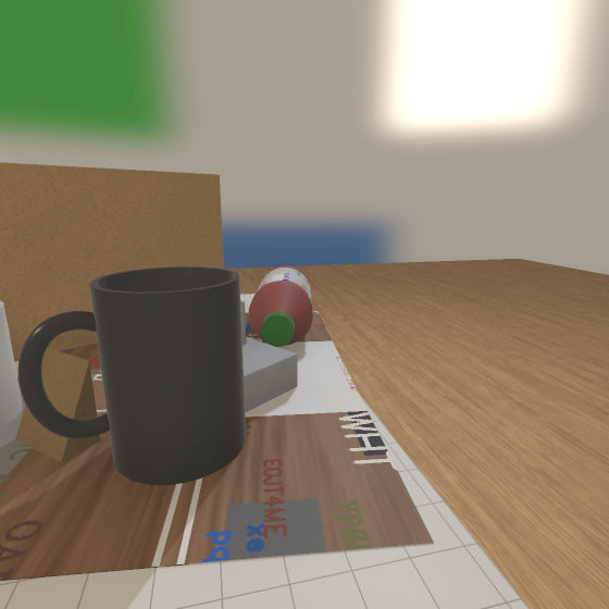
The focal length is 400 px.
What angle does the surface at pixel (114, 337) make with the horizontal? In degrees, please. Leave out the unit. 90
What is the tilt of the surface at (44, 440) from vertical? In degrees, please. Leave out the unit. 25
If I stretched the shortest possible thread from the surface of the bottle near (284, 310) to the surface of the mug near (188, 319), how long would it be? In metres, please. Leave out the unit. 0.087
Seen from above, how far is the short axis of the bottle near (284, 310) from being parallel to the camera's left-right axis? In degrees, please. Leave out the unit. 0
